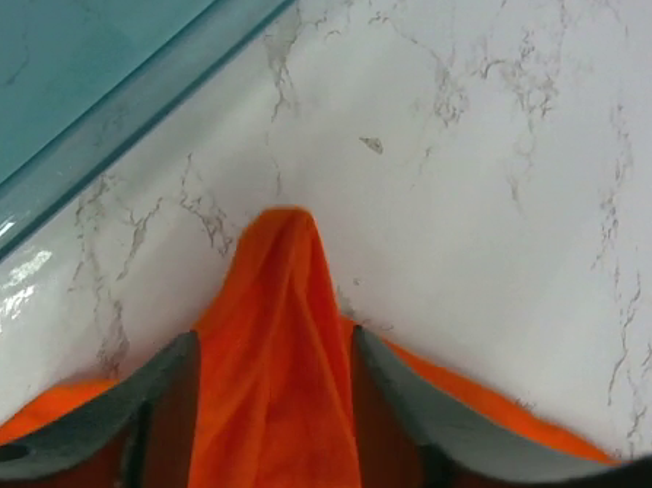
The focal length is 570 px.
### Depth comparison between the spot at (508,265) and the spot at (368,411): which is farther?
The spot at (508,265) is farther.

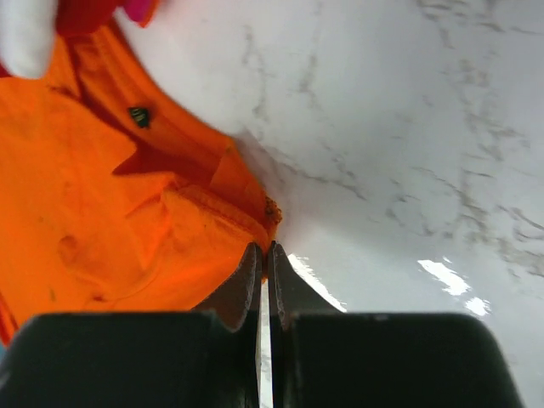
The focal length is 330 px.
### Depth comparison between the spot at (362,226) and the spot at (454,141): which is farther?
The spot at (362,226) is farther.

